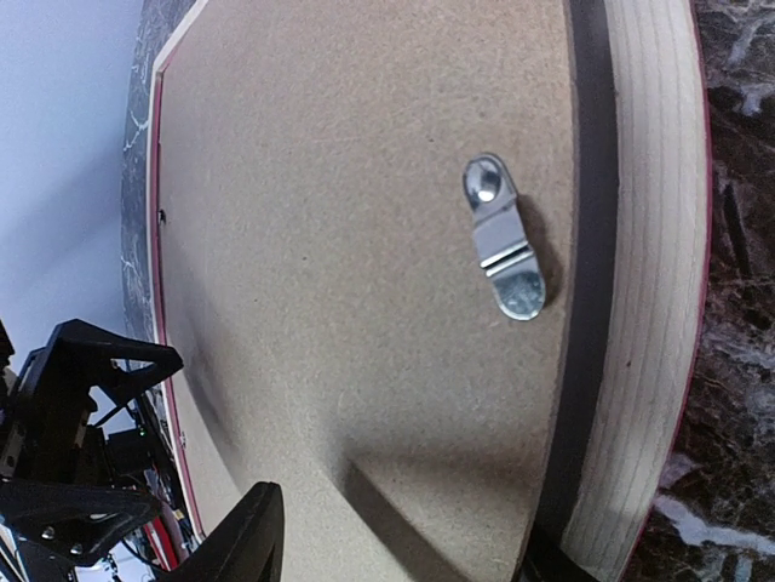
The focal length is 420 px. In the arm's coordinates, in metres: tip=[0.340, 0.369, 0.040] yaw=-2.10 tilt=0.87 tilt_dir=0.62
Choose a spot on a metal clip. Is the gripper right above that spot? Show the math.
Metal clip: at (506, 257)
Where the gripper would land: (394, 493)
Offset right in the image ≈ 0.028 m
Offset up in the image ≈ 0.059 m
Image right, in the arm's axes = (cos(yaw), sin(yaw)) = (cos(-2.10), sin(-2.10)) = (-0.505, -0.863)
Image up, in the arm's axes = (-sin(yaw), cos(yaw)) = (0.863, -0.505)
Move = offset right * image right + offset up * image up = 0.028 * (-0.505, -0.863) + 0.059 * (0.863, -0.505) = (0.037, -0.054) m
New position = tip + move = (0.340, 0.369) + (0.037, -0.054) = (0.377, 0.315) m
Distance to move = sqrt(0.037^2 + (-0.054)^2) = 0.065 m
Lined up (within 0.02 m)? 0.065 >= 0.02, so no
